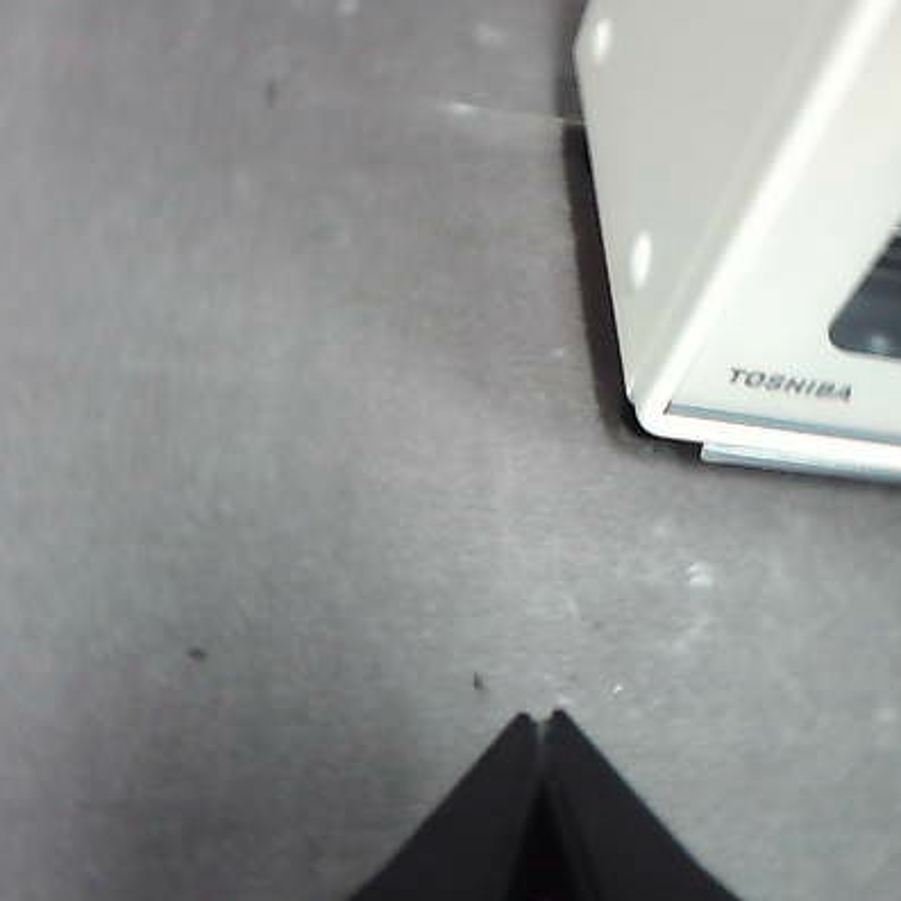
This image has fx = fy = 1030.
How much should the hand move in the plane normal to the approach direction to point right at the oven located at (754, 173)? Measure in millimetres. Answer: You'd move 51 millimetres right and 55 millimetres up.
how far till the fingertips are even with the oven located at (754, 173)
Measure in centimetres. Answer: Looks like 16.2 centimetres.
